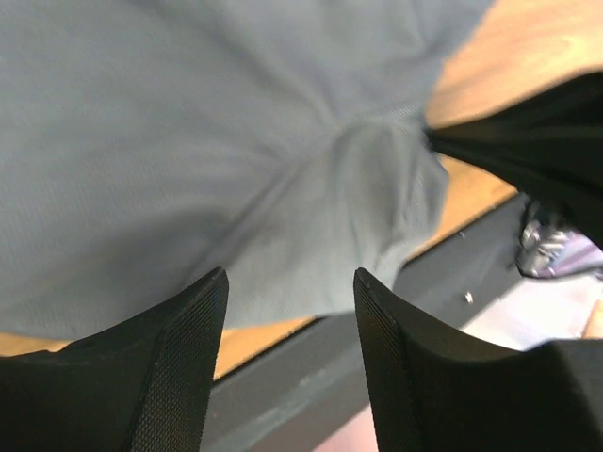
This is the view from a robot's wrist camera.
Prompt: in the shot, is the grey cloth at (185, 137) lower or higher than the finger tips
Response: higher

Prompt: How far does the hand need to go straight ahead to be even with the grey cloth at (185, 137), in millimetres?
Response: 34 mm

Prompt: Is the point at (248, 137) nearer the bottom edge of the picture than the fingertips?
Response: no

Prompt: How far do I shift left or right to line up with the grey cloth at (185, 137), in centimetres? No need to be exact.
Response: 4 cm left

